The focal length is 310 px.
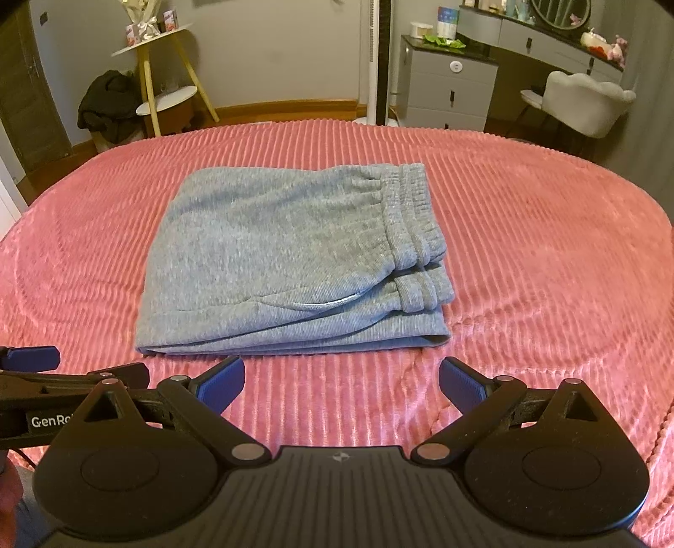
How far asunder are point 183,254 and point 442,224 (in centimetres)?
31.8

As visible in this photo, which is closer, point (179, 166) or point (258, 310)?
point (258, 310)

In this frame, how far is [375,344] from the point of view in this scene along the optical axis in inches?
11.34

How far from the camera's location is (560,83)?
2.880 ft

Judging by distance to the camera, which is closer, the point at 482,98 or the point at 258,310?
the point at 258,310

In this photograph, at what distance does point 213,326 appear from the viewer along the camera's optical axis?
251 millimetres

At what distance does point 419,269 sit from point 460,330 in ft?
0.28

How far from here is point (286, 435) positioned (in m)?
0.25

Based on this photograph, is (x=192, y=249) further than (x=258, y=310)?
Yes

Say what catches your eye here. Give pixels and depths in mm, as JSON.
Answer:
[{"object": "elastic waistband", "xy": [415, 219], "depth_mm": 283}, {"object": "ribbed bed", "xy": [548, 261], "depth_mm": 361}, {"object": "pants", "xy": [291, 257], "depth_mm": 304}]

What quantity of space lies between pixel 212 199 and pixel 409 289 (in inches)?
9.61

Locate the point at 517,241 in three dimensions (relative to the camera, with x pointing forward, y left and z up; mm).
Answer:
(380, -239, 63)

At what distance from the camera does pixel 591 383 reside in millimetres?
261

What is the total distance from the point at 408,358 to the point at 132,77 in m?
2.23

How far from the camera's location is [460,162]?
19.29 inches

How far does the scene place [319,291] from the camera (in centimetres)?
25.6

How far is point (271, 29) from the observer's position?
4.317ft

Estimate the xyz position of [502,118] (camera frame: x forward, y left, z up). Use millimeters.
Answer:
(1283, -809, 861)
